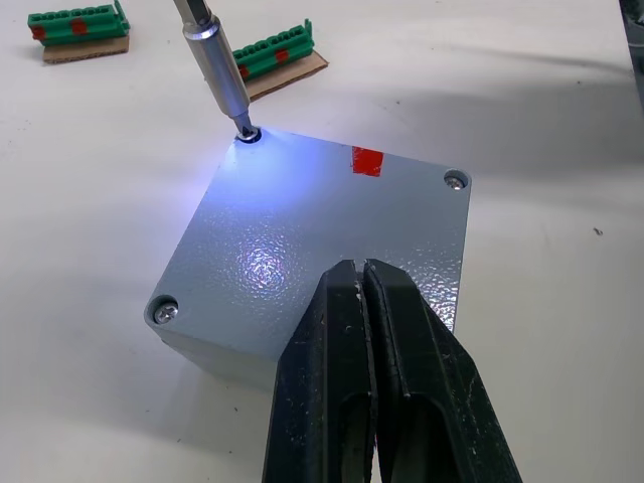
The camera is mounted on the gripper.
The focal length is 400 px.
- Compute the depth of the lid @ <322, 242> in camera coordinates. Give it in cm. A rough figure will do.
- 10 centimeters.
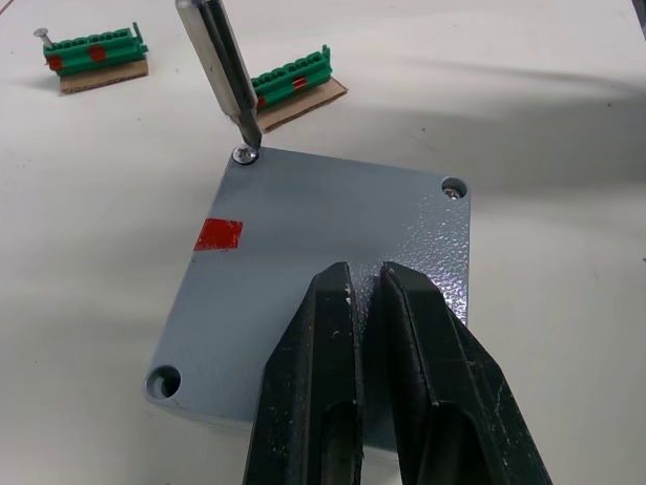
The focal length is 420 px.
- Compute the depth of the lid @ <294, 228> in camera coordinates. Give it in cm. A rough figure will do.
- 11 centimeters.
